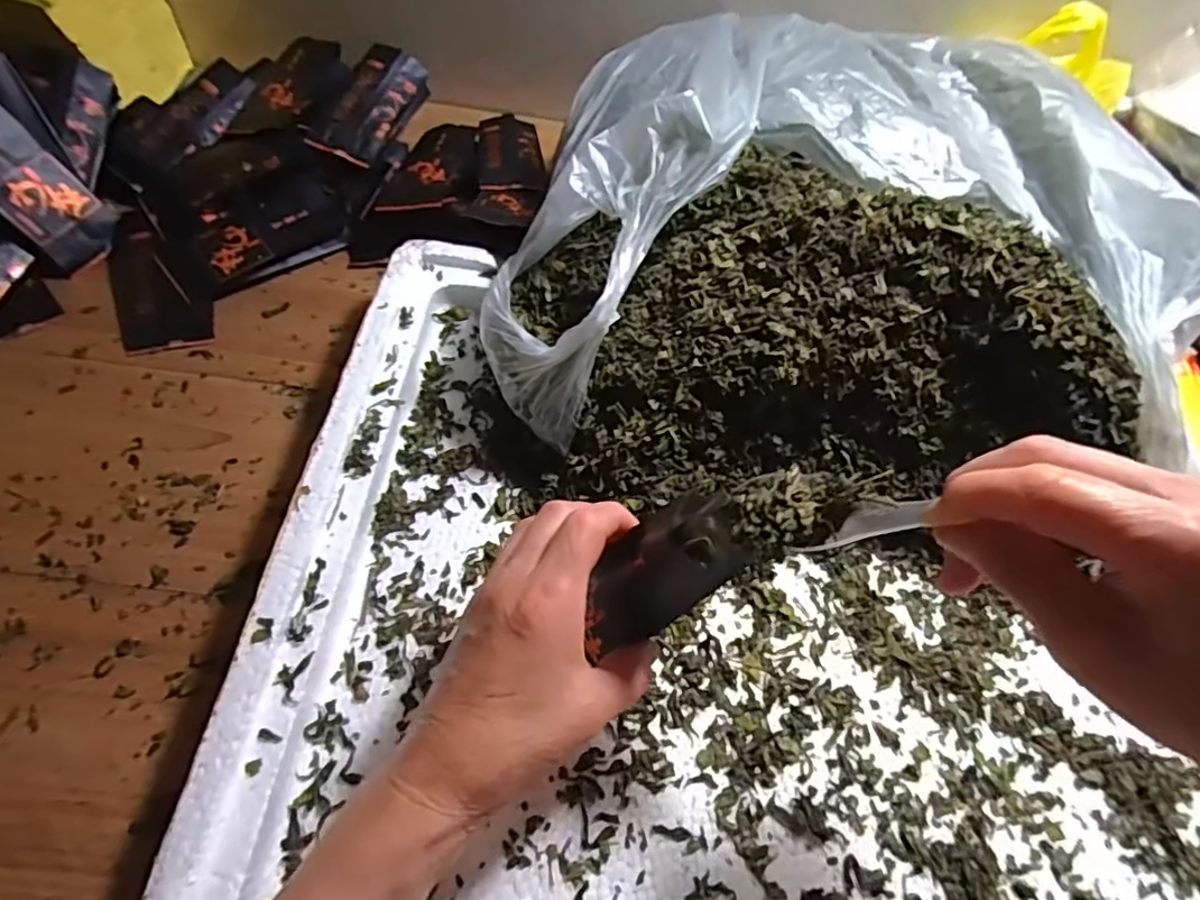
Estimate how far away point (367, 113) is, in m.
0.532
